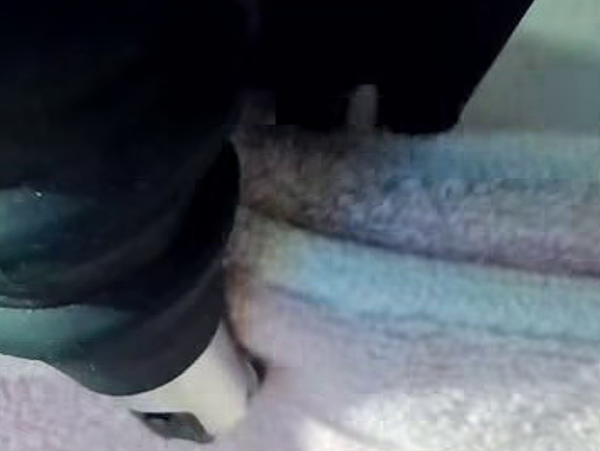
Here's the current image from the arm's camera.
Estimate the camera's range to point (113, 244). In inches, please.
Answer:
2.4
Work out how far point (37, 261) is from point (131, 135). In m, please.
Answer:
0.018
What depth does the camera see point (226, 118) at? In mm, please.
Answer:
67
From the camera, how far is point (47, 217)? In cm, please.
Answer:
5.7
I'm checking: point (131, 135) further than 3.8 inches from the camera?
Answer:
No
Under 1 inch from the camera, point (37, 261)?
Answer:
No
